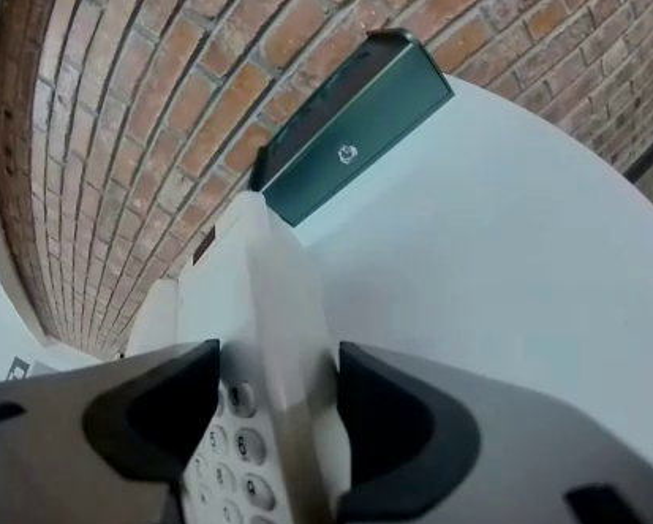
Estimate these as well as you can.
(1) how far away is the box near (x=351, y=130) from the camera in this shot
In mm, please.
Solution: 220 millimeters
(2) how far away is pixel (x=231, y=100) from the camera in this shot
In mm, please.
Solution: 294 millimeters
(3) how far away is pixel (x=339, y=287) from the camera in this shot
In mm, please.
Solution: 216 millimeters
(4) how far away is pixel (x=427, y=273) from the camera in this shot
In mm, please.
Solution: 165 millimeters
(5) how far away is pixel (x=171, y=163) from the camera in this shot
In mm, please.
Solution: 358 millimeters
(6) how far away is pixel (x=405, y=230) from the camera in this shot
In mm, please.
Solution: 191 millimeters
